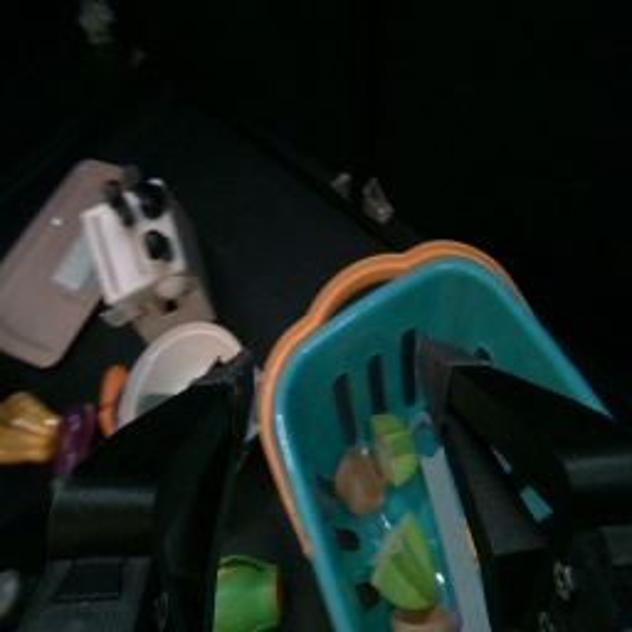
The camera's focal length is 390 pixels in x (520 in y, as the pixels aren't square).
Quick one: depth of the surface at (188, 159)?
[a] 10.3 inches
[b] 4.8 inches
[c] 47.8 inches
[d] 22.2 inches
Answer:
d
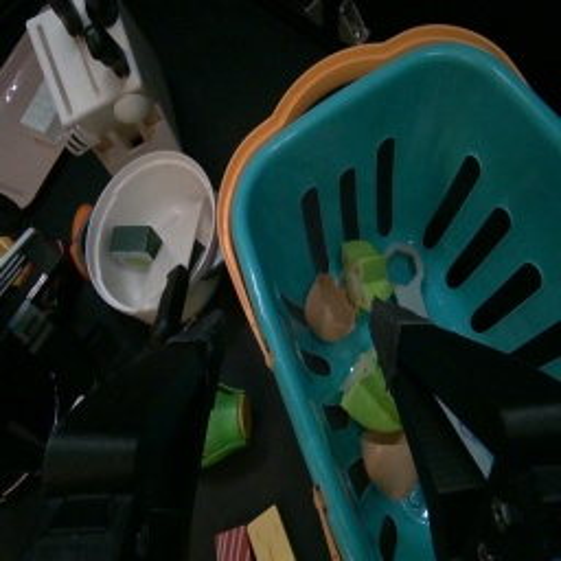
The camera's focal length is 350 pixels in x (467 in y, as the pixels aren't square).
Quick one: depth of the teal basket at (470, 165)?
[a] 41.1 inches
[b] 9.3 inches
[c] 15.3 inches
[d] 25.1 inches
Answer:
b
